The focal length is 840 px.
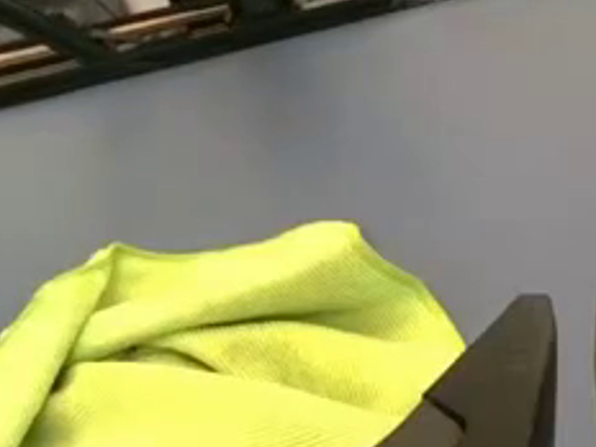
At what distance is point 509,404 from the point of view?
71mm

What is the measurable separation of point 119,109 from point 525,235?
1.386 feet

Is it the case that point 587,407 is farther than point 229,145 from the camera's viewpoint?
No

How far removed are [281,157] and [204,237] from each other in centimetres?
9.0

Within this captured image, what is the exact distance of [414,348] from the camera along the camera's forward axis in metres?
0.322

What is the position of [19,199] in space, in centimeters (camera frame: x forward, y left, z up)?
(61.2, 18.1, 1.7)

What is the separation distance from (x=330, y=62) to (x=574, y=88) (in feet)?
0.761

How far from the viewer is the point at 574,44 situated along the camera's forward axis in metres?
0.580

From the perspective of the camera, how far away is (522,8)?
68.0 centimetres

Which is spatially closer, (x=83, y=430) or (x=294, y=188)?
(x=83, y=430)

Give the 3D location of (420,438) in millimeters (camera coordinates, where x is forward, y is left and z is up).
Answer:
(67, -10, -17)

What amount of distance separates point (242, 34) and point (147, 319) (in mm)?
446

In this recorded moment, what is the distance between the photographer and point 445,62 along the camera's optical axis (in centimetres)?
62.0

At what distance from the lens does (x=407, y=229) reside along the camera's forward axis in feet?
1.405

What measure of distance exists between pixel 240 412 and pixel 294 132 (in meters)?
0.305

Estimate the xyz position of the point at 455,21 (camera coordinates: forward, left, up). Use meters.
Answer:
(0.697, -0.135, 0.173)

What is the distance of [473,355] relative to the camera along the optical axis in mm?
83

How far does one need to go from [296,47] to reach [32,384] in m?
0.460

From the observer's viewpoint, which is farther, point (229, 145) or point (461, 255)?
point (229, 145)

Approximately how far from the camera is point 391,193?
0.466 m

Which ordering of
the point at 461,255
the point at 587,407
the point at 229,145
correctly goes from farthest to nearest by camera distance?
1. the point at 229,145
2. the point at 461,255
3. the point at 587,407

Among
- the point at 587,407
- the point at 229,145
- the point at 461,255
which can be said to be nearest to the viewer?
the point at 587,407

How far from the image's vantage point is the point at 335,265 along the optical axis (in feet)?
1.115
